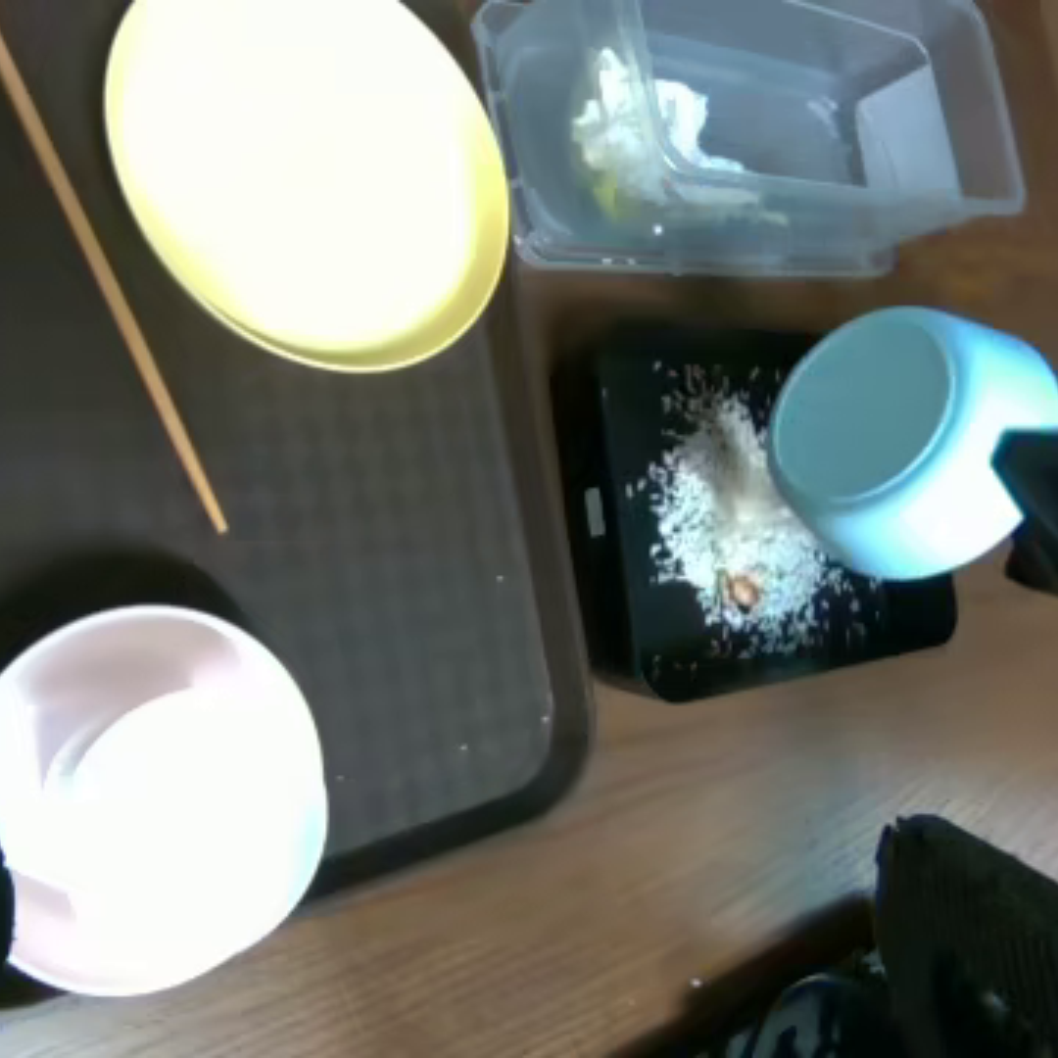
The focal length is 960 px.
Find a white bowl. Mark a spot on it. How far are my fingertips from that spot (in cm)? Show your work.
Where the fingertips would meet: pixel (427, 869), depth ≈ 9.5 cm
White bowl: pixel (139, 762), depth ≈ 33.7 cm
Forward = object depth - fingertip depth = 33.7 - 9.5 = 24.2 cm
Right of the fingertips ≈ -10.4 cm
Down from the fingertips ≈ 4.8 cm
Straight-line distance = sqrt(forward^2 + right^2 + down^2) = sqrt(24.2^2 + (-10.4)^2 + 4.8^2) = 26.8 cm
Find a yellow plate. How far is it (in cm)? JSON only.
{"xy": [301, 136], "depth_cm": 41.3}
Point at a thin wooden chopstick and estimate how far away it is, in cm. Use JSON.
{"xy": [7, 63], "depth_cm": 35.0}
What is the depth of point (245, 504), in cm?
38.0
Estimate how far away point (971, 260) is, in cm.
72.1
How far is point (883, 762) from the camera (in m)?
0.583
